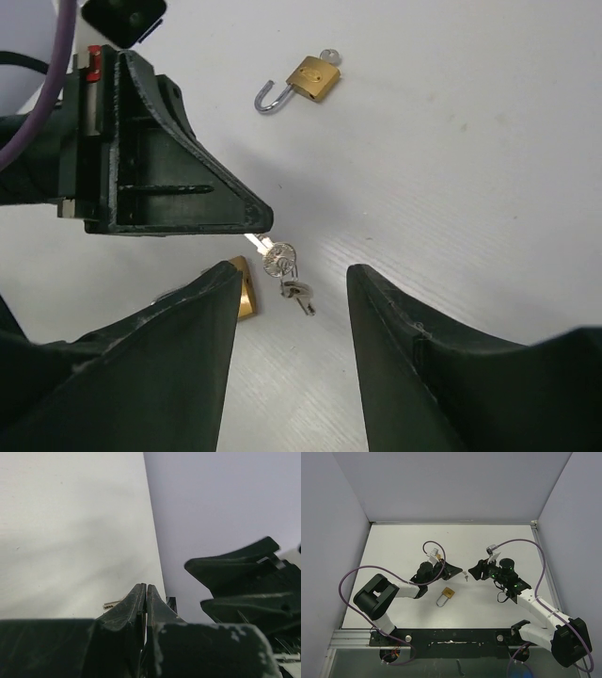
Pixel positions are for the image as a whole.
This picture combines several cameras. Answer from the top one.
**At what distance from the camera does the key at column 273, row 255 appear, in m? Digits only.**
0.198

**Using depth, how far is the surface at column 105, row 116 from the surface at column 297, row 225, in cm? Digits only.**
19.9

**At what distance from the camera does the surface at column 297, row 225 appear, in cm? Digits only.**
35.4

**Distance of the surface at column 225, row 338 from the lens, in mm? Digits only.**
119

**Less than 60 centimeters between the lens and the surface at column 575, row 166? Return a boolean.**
true

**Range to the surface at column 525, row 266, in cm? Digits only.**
27.8

